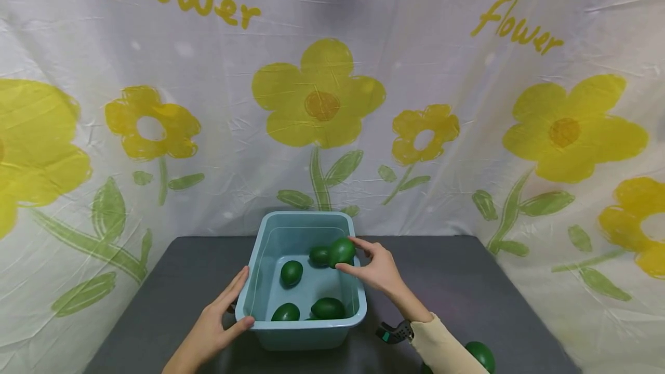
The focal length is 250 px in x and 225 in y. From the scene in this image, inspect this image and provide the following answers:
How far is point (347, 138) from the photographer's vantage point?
0.601 m

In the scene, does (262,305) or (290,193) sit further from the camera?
(290,193)

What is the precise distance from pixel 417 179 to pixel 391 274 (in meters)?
0.347

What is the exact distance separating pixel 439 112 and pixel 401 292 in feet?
1.434

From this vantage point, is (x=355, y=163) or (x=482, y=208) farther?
(x=482, y=208)

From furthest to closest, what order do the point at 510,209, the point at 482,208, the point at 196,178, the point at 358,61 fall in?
the point at 482,208, the point at 510,209, the point at 196,178, the point at 358,61

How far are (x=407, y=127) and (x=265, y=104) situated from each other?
0.327m

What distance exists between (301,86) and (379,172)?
1.028ft

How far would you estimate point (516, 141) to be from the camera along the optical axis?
2.122 feet

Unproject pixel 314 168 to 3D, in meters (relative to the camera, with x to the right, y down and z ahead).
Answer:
(-0.061, -0.054, 0.649)

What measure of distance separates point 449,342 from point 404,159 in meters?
0.435

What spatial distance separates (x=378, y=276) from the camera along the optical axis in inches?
18.22

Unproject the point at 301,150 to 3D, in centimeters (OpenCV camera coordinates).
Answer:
(-8.7, -9.8, 59.9)

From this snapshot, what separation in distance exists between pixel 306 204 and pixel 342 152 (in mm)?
220

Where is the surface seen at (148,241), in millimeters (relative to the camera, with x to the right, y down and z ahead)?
(-473, 150, 626)

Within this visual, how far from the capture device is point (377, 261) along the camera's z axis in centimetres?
48.0

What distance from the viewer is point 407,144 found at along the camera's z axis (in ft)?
2.047

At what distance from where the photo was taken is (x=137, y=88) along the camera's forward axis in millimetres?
480

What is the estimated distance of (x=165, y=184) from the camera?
25.24 inches

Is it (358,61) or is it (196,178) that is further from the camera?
(196,178)

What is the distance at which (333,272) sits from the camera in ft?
2.280

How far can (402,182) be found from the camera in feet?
2.323

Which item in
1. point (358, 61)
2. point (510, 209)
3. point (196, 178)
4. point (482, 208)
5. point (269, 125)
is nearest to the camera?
point (358, 61)
